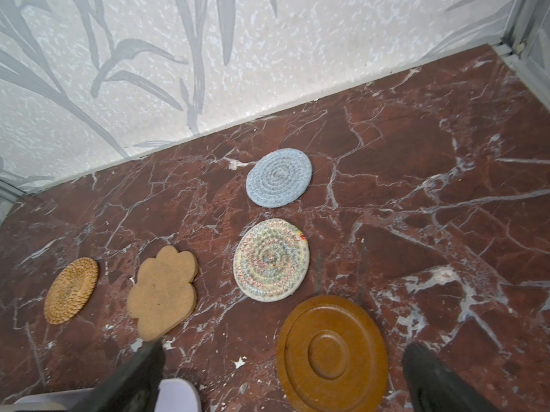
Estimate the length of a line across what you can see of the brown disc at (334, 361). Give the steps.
Real span ≈ 10.8 cm
Opposite edges: (277, 361), (387, 361)
Span in pixels = 387 - 277 = 110 px
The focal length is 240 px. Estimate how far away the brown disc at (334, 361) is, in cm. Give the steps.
Depth = focal length · real span / span in pixels = 240 · 10.8 / 110 = 23.6 cm
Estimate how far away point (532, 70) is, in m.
0.37
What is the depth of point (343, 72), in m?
0.46
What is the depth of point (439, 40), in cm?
41.4
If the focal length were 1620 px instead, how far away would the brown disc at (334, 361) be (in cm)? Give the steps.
Depth = focal length · real span / span in pixels = 1620 · 10.8 / 110 = 159.1 cm
